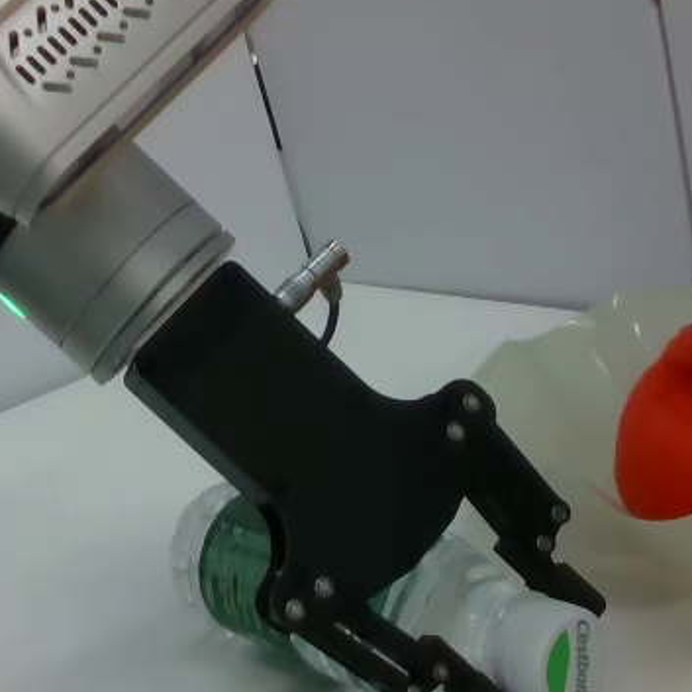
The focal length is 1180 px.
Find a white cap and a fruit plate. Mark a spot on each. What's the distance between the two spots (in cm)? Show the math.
White cap: pixel (543, 651), depth ≈ 33.1 cm
Fruit plate: pixel (561, 387), depth ≈ 50.5 cm
Gap across the image ≈ 9.6 cm
Depth gap = 50.5 − 33.1 = 17.4 cm
Straight-line distance = √(gap across the image² + depth gap²) = √(9.6² + 17.4²) = 19.9 cm
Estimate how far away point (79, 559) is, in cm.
58.2
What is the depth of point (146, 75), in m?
0.272
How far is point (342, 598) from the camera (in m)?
0.315
